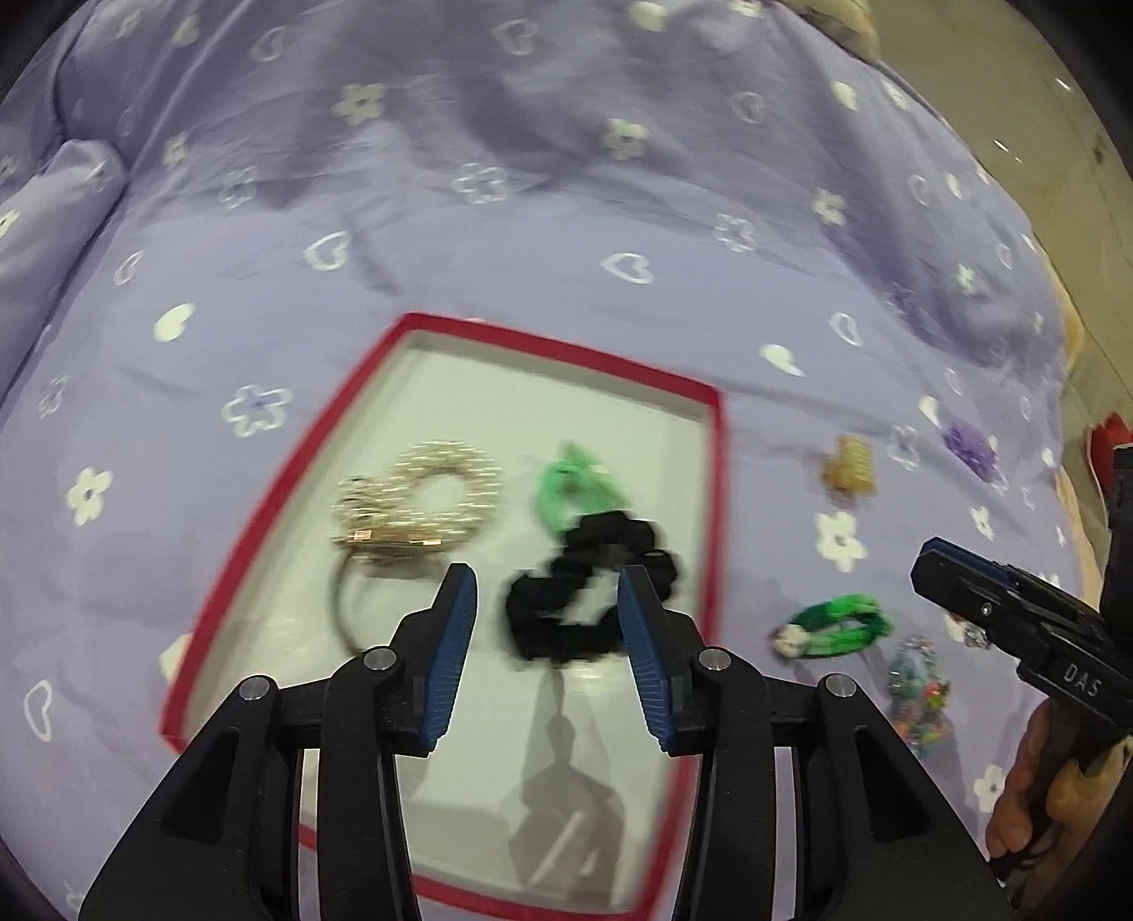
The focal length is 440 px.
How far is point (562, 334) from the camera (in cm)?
28.3
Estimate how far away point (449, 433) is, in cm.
24.2
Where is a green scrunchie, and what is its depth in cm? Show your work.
Position in the image: (574, 486)
Edges: (534, 503), (608, 472)
Size in pixels = sqrt((608 - 534)**2 + (503 - 472)**2) = 80 px
True size ~ 3.9 cm
Distance = focal length * true size / size in pixels = 440 * 3.9 / 80 = 21.4 cm
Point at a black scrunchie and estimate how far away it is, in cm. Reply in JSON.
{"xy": [595, 589], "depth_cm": 18.6}
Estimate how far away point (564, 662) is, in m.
0.18
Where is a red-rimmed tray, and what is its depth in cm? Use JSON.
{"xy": [567, 349], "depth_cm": 26.2}
